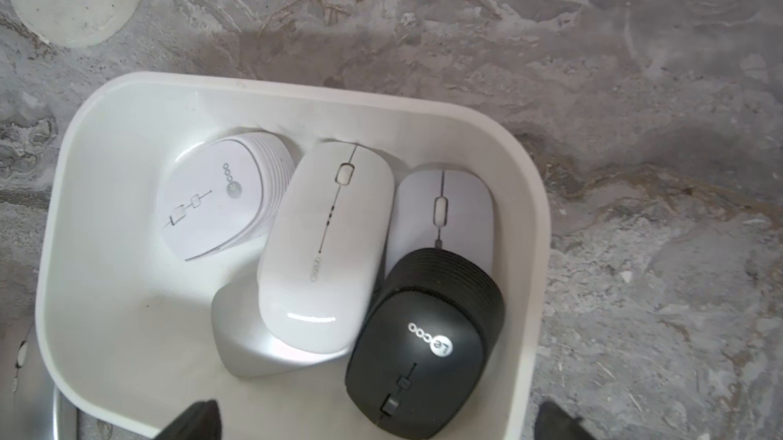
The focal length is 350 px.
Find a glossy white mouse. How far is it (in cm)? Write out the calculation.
Pixel: (324, 249)
Endpoints: (294, 348), (354, 145)
Apparent span = √((354 - 294)² + (348 - 145)²) = 212 px
True span ≈ 10.9 cm
Depth = focal length × true span / apparent span = 350 × 10.9 / 212 = 18.0 cm
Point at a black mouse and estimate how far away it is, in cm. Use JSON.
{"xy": [424, 346], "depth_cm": 15.5}
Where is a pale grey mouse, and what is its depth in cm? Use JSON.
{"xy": [442, 206], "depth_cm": 19.3}
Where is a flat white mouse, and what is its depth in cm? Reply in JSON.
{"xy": [218, 195], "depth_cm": 20.9}
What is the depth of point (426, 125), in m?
0.16
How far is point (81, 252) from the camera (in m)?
0.20
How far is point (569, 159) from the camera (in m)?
0.20
